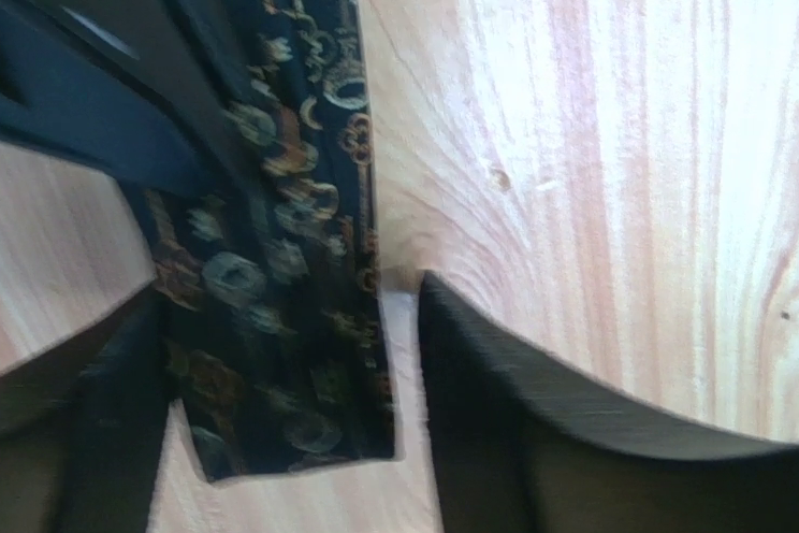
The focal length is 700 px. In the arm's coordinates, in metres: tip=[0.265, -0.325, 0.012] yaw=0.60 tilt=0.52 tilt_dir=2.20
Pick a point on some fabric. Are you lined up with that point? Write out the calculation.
Fabric: at (266, 258)
Where the gripper would land: (299, 291)
Error right in the image ≈ -0.006 m
Error up in the image ≈ 0.015 m
Image right, in the arm's axes = (cos(yaw), sin(yaw)) = (cos(0.60), sin(0.60)) = (0.825, 0.565)
Image up, in the arm's axes = (-sin(yaw), cos(yaw)) = (-0.565, 0.825)
Move = error right · image right + error up · image up = -0.006 · (0.825, 0.565) + 0.015 · (-0.565, 0.825) = (-0.013, 0.009) m
New position = tip + move = (0.265, -0.325) + (-0.013, 0.009) = (0.252, -0.316) m
Distance to move = √((-0.013)² + 0.009²) = 0.016 m
Lined up (within 0.02 m)? 0.016 < 0.02, so yes
